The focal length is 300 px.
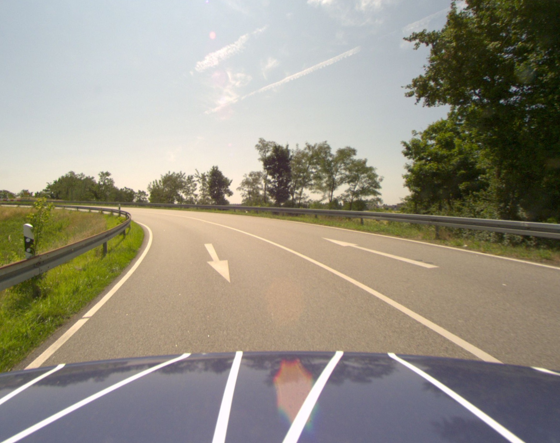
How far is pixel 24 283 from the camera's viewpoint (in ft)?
13.1

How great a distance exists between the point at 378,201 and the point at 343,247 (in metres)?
13.7

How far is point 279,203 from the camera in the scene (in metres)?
27.7

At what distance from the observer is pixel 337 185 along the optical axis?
2328cm

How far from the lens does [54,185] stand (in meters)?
61.1

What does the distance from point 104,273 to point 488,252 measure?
9400mm

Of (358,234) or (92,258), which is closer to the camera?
(92,258)

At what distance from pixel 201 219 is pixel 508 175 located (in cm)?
1718

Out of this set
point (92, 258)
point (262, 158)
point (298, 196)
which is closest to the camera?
point (92, 258)

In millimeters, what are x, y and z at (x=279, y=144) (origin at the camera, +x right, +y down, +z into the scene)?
(-357, -8294, 31728)

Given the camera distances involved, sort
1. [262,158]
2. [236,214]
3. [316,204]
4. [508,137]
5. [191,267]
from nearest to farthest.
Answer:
[191,267]
[508,137]
[316,204]
[236,214]
[262,158]

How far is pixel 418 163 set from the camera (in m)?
24.0

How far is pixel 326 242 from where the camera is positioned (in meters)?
10.8

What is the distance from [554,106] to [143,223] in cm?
2064

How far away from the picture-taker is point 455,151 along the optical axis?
24477 millimetres

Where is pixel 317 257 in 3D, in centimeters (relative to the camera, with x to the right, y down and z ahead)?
(93, 94, 832)

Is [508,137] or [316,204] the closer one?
[508,137]

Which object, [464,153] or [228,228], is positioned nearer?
[228,228]

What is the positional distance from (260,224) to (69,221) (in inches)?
768

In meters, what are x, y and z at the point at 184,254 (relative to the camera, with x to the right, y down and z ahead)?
(-3.03, 1.04, 8.96)

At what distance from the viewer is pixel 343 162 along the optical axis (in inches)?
848

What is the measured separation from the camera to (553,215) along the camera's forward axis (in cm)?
1092

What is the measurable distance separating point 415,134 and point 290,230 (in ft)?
60.3
